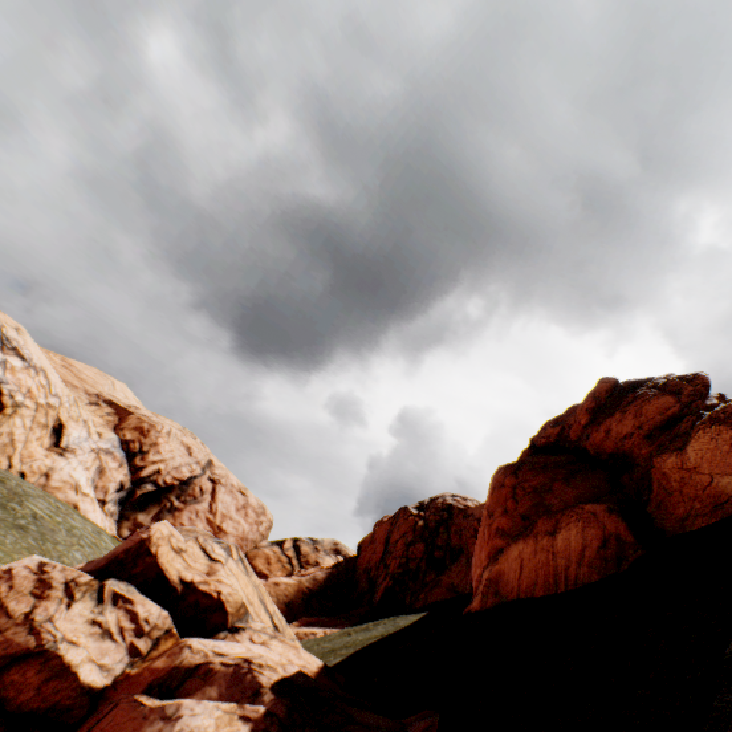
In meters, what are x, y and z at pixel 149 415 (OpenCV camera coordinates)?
(-28.88, 6.85, 58.28)

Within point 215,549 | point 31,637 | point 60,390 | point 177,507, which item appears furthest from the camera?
point 177,507

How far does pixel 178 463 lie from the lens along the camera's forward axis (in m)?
57.3

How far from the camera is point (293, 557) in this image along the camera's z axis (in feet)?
202

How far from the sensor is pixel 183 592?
15.3 meters

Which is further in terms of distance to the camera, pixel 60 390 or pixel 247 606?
pixel 60 390

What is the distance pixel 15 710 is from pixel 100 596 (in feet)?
10.4

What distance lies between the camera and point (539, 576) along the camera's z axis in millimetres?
14168

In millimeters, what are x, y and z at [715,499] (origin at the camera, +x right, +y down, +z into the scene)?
(9736, 3726, 11167)

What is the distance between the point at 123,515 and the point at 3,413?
70.1ft

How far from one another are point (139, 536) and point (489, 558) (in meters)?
13.4

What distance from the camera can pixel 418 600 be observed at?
28.8m

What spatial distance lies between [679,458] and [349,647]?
1626 cm

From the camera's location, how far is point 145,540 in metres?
15.5

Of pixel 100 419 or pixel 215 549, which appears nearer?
pixel 215 549

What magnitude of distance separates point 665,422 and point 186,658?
647 inches

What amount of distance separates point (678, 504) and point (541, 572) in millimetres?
4874

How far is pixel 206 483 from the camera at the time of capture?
6105 centimetres

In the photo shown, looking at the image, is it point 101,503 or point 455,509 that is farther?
point 101,503

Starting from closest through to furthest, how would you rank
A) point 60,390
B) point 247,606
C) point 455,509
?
point 247,606 < point 455,509 < point 60,390

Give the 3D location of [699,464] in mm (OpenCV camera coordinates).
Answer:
(9590, 2856, 11585)

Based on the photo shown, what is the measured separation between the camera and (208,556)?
18.3 m

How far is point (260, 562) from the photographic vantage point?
2340 inches
